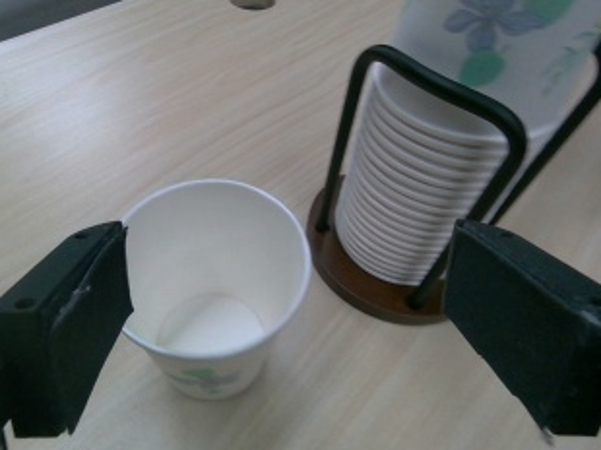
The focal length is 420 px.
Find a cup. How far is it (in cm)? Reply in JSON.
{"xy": [218, 280], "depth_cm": 21.8}
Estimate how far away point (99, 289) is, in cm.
8.2
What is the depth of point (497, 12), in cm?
12.1
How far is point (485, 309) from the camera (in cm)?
8.2
